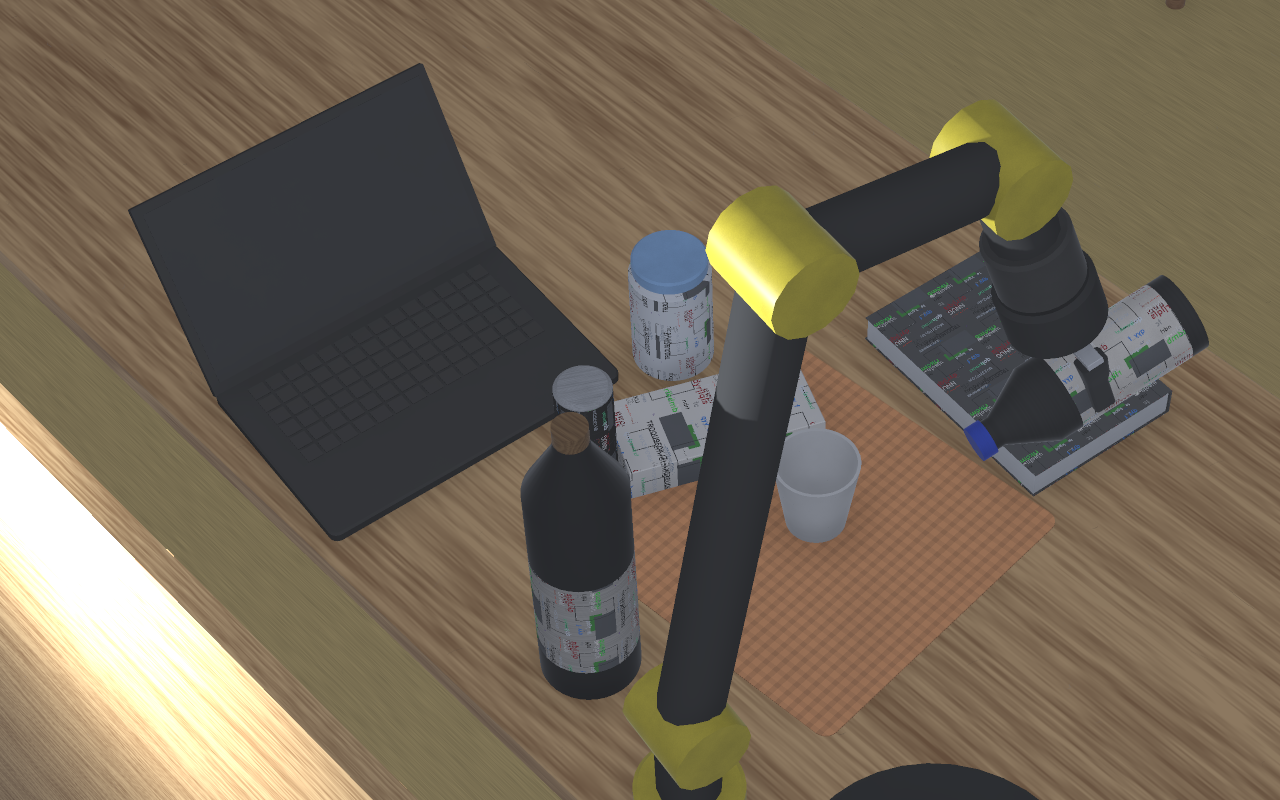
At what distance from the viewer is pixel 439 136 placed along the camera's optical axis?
2542 mm

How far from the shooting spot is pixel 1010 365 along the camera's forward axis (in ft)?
8.007

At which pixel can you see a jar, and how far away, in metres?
[671,305], 2.397 metres

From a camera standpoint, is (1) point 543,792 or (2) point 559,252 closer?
(2) point 559,252

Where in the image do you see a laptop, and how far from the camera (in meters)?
[359,305], 2.532 meters

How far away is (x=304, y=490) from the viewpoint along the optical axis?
7.874 ft

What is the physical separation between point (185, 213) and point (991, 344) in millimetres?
756

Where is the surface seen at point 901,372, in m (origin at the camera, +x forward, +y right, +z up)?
(2.479, 0.245, 0.026)

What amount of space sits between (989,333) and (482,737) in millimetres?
901

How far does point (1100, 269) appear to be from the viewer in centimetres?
349.7

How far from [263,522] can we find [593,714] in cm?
112.2

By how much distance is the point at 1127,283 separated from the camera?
3.479m

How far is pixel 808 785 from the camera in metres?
2.190

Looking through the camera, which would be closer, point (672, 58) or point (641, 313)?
point (641, 313)

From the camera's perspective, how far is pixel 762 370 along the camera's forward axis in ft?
5.868

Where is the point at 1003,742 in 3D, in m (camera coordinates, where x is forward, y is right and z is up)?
(2.210, 0.304, -0.287)

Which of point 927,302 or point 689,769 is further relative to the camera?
point 927,302

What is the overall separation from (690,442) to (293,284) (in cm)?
41.6

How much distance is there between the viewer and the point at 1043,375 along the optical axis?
205.4 cm
